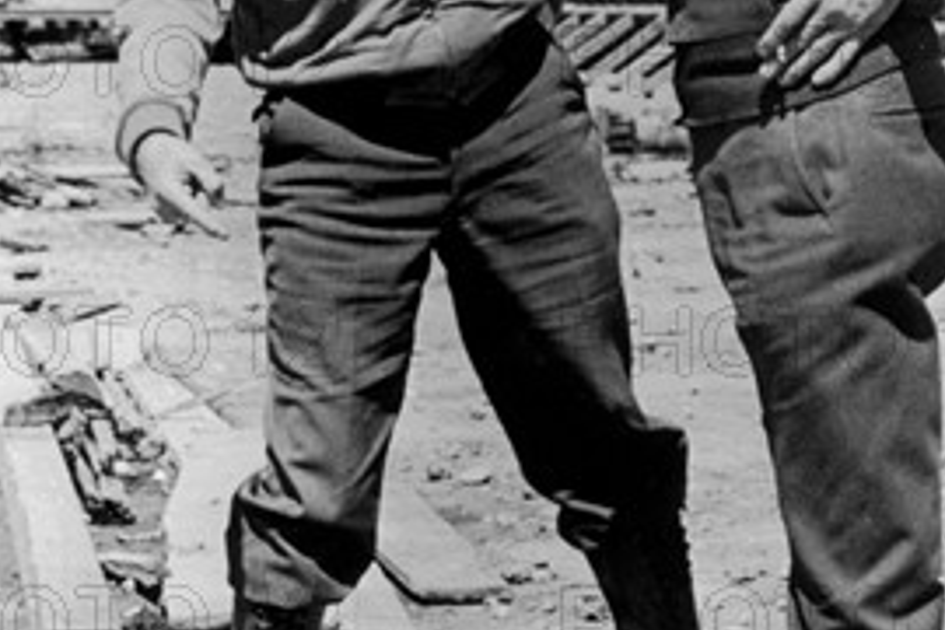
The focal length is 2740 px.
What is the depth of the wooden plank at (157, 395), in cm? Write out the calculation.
Edge pixels: (136, 362), (170, 417)
Actual size ≈ 21.8 cm
Size in pixels = √((170 − 136)² + (417 − 362)²) = 65 px
Distance = focal length × actual size / size in pixels = 2740 × 21.8 / 65 = 919.0 cm
